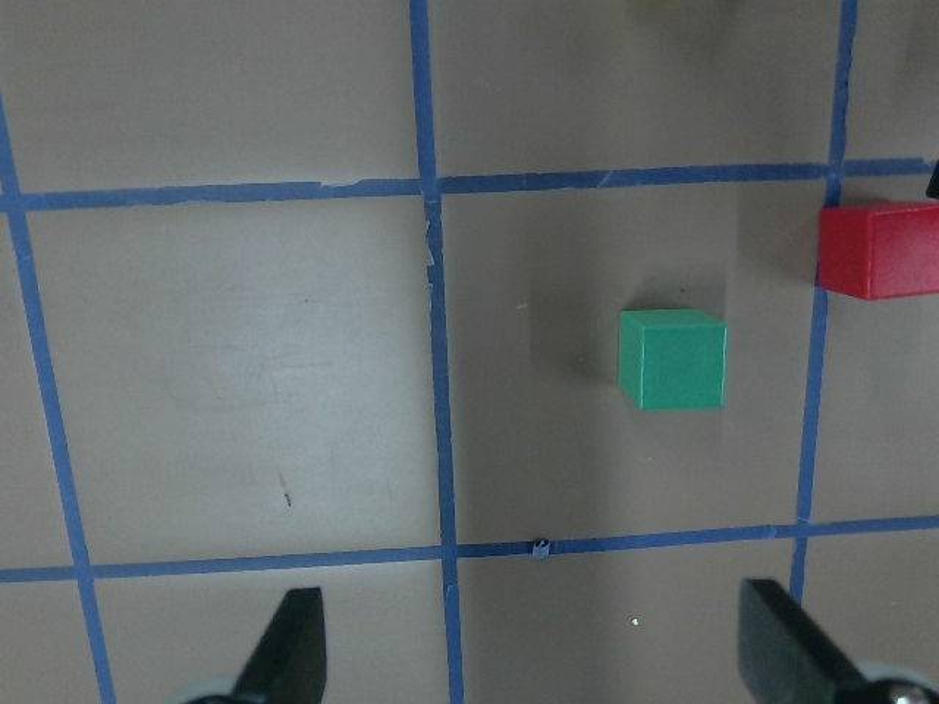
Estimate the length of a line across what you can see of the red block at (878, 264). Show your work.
Physical size ~ 5.1 cm
Edges: (878, 204), (878, 298)
Size in pixels = 298 - 204 = 94 px
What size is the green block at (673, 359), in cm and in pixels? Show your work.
Physical size ~ 6.2 cm
Edges: (619, 359), (725, 359)
Size in pixels = 725 - 619 = 106 px
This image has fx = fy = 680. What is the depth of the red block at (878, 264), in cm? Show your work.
Depth = focal length * physical size / size in pixels = 680 * 5.1 / 94 = 36.9 cm
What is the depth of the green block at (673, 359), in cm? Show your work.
Depth = focal length * physical size / size in pixels = 680 * 6.2 / 106 = 39.8 cm
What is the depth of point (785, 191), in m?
0.409
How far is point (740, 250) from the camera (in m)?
0.417
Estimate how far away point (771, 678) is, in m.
0.130
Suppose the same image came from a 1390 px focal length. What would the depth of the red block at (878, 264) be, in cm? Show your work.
Depth = focal length * physical size / size in pixels = 1390 * 5.1 / 94 = 75.4 cm
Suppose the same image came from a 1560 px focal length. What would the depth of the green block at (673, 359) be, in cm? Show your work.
Depth = focal length * physical size / size in pixels = 1560 * 6.2 / 106 = 91.2 cm
